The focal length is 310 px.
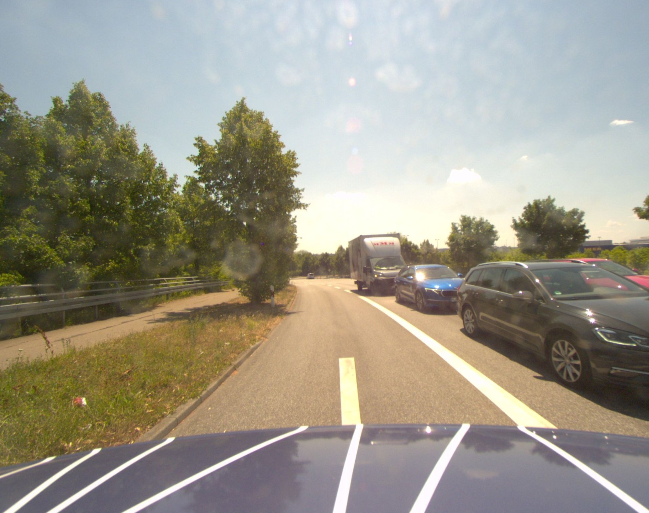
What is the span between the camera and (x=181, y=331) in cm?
761

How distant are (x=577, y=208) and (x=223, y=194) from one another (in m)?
35.0

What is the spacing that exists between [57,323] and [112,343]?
10.9 ft

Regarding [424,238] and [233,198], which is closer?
[233,198]

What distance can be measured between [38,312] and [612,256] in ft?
177

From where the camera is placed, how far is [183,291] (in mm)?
17768

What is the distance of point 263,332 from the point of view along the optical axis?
322 inches

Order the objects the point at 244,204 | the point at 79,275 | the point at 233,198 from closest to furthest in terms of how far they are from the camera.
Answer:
1. the point at 79,275
2. the point at 244,204
3. the point at 233,198

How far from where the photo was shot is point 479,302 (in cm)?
538

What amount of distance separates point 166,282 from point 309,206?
1002 cm

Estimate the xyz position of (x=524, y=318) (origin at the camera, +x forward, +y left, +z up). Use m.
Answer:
(3.96, -2.75, -0.85)

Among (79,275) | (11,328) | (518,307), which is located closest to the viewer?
(518,307)

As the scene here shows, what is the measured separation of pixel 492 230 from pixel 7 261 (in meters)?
43.8

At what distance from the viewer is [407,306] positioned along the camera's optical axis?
11509mm

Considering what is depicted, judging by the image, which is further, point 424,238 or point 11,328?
point 424,238

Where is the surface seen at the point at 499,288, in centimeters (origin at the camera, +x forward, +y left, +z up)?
(486, -291, -53)

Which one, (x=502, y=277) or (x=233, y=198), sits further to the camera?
(x=233, y=198)

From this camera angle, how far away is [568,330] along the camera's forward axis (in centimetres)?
325

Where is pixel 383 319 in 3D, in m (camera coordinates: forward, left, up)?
(9.29, -1.85, -1.92)

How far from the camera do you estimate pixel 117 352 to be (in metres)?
6.19

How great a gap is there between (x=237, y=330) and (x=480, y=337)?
18.3ft

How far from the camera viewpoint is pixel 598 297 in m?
4.05

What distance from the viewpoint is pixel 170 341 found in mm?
7114
